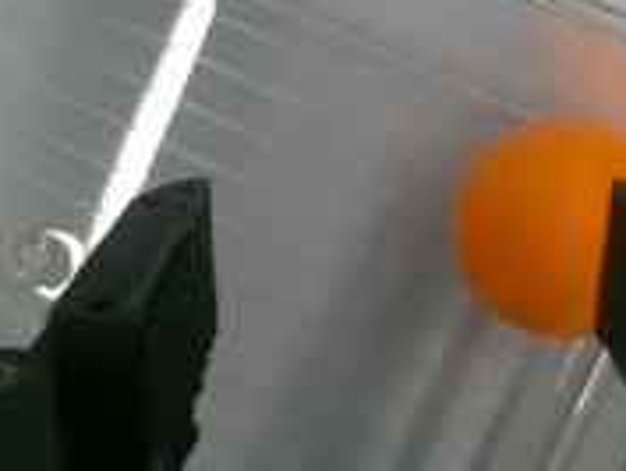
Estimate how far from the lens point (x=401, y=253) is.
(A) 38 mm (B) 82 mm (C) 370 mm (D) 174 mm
(D) 174 mm
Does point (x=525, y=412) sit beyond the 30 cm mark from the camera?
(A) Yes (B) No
(B) No
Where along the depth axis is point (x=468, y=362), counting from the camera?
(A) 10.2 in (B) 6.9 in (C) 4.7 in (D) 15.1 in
(B) 6.9 in
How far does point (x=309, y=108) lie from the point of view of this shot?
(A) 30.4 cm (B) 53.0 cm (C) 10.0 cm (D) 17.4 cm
(D) 17.4 cm
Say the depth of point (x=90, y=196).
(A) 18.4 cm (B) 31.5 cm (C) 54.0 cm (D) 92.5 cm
(A) 18.4 cm
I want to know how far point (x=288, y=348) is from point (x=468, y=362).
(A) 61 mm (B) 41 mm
(B) 41 mm
